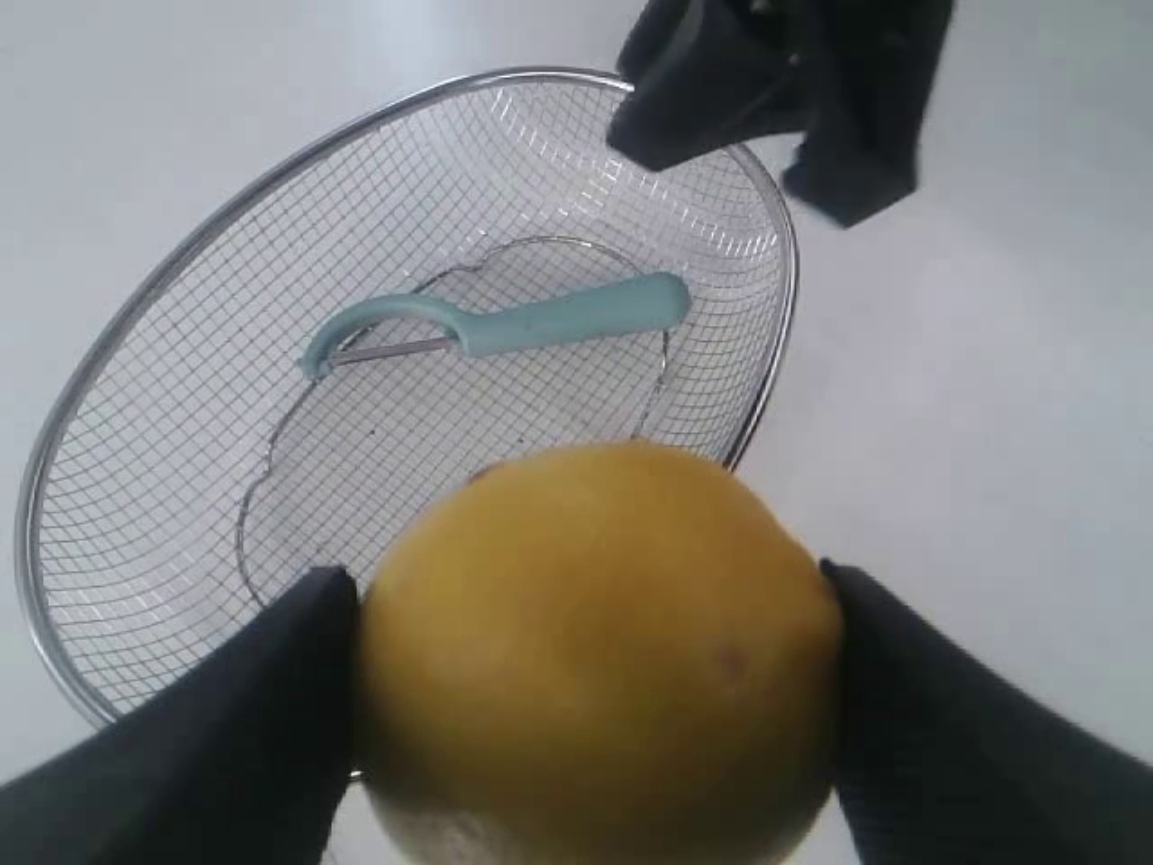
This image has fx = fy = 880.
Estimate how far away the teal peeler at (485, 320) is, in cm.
36.2
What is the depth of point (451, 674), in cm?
9.5
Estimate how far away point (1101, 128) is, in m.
0.438
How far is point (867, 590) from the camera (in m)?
0.111
